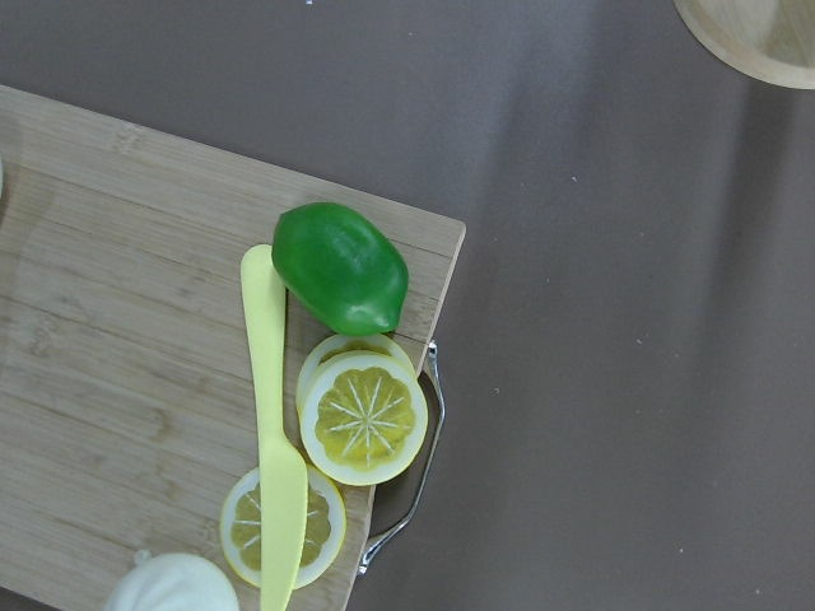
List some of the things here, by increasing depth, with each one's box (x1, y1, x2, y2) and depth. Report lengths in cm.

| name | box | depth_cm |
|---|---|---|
| white garlic bulb | [104, 551, 239, 611] | 25.0 |
| yellow lemon slice | [299, 350, 428, 486] | 26.8 |
| yellow plastic knife | [241, 244, 308, 611] | 27.3 |
| yellow lemon slice | [220, 466, 346, 588] | 27.5 |
| yellow lemon slice | [295, 334, 415, 410] | 28.1 |
| wooden cutting board | [0, 87, 465, 611] | 29.0 |

